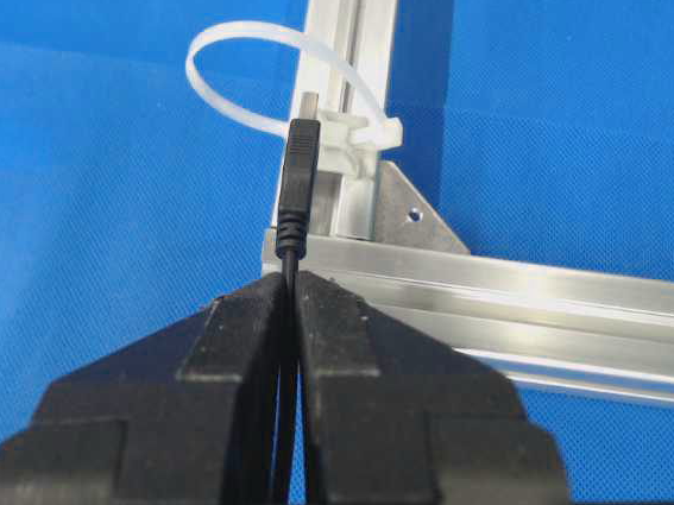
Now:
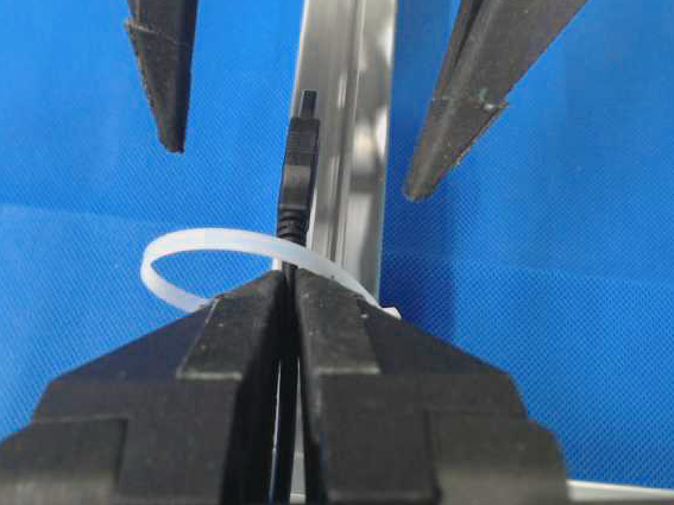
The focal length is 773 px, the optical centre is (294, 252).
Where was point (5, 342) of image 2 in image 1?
[62, 162]
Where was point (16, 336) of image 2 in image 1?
[71, 158]
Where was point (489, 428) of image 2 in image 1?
on the gripper
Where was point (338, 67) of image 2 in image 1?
out of view
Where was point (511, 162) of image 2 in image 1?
[508, 31]
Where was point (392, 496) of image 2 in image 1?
on the gripper
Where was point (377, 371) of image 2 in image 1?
on the gripper
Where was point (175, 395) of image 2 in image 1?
on the gripper
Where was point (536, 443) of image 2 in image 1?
on the gripper
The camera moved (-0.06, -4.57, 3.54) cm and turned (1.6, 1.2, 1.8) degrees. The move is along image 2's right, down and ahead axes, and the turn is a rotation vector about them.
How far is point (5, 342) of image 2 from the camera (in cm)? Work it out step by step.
Same point in image 1: (62, 162)
Lens distortion: small
With the camera's turn undone = (62, 162) rotated by (-1.6, -1.2, -1.8) degrees = (43, 191)
Shift in y = 191 - 342 = -151 px
Pixels from centre = 191 - 252 = -61 px
Depth = (focal length · move down - pixels from centre · move ahead) / shift = (773 · (-4.57) - (-61) · 3.54) / (-151) = (-3532.61 - (-215.94)) / (-151) = -3316.67 / (-151) = 22.0 cm
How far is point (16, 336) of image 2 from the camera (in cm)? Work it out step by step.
Same point in image 1: (71, 158)
Lens distortion: small
With the camera's turn undone = (71, 158) rotated by (-1.6, -1.2, -1.8) degrees = (52, 187)
Shift in y = 187 - 336 = -149 px
Pixels from centre = 187 - 252 = -65 px
Depth = (focal length · move down - pixels from centre · move ahead) / shift = (773 · (-4.57) - (-65) · 3.54) / (-149) = (-3532.61 - (-230.1)) / (-149) = -3302.51 / (-149) = 22.2 cm
